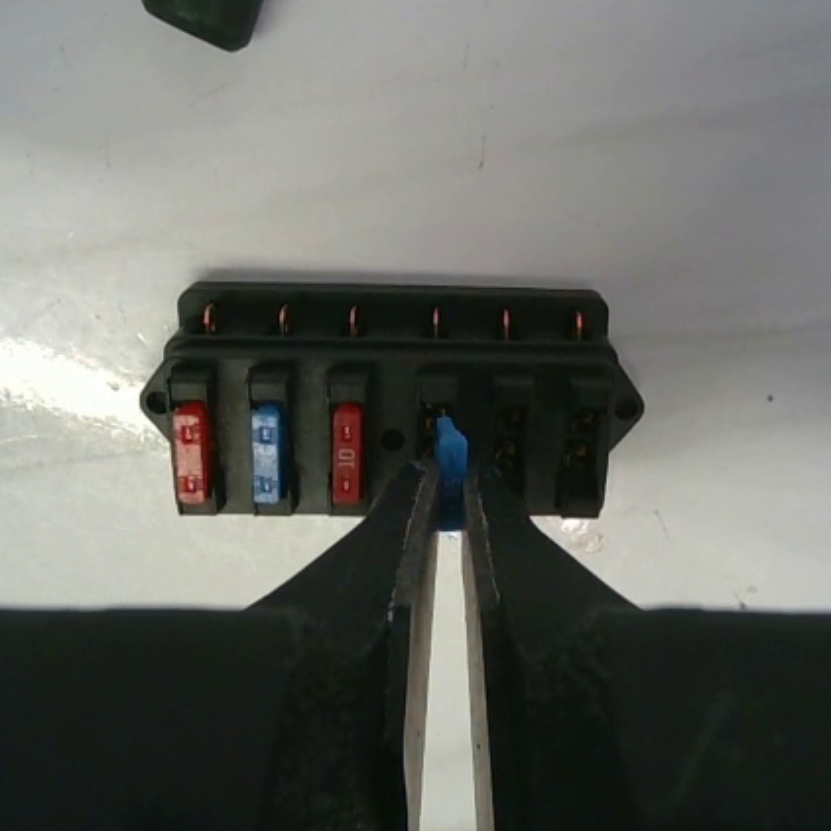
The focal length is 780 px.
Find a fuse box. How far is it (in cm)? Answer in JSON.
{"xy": [294, 392], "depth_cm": 15.9}
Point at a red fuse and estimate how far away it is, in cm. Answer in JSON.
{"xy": [347, 420], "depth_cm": 15.7}
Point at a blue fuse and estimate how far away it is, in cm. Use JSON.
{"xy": [268, 432], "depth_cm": 15.6}
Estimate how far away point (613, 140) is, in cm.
16.6
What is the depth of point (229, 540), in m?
0.195
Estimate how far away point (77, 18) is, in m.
0.153
